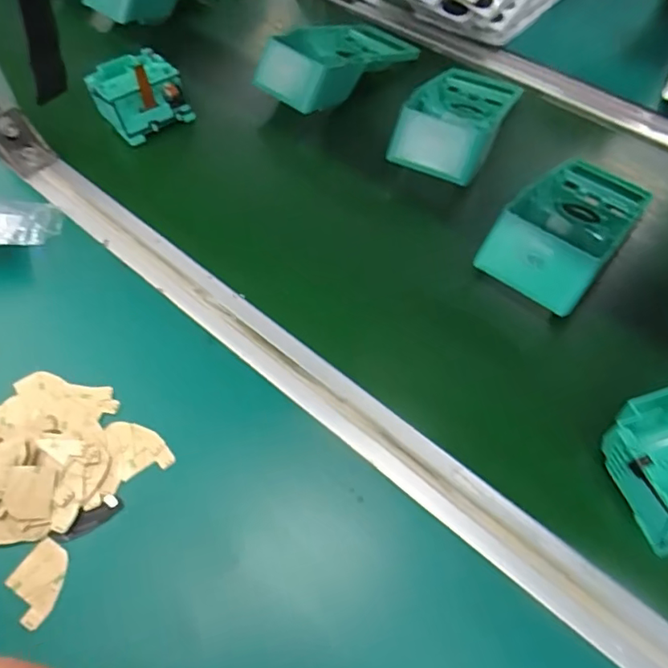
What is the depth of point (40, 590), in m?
0.288
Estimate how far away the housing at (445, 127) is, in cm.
50.4
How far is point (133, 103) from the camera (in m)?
0.492
